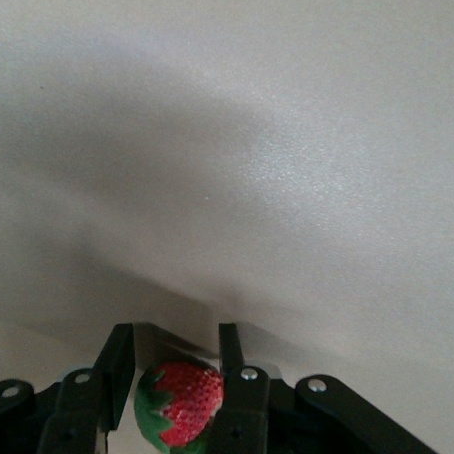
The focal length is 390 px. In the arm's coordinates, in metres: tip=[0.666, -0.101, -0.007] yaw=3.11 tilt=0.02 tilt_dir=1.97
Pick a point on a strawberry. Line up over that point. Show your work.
Strawberry: at (180, 404)
Where the gripper would land: (177, 356)
Error right in the picture ≈ 0.002 m
Error up in the picture ≈ -0.006 m
Picture right, in the arm's axes = (cos(yaw), sin(yaw)) = (cos(3.11), sin(3.11)) = (-1.000, 0.032)
Picture up, in the arm's axes = (-sin(yaw), cos(yaw)) = (-0.032, -1.000)
Move = error right * picture right + error up * picture up = 0.002 * (-1.000, 0.032) + (-0.006) * (-0.032, -1.000) = (-0.002, 0.006) m
Goal = tip + move = (0.666, -0.101) + (-0.002, 0.006) = (0.664, -0.095) m
Distance to move = sqrt((-0.002)^2 + 0.006^2) = 0.006 m
Already lined up (within 0.02 m)? 0.006 < 0.02, so yes
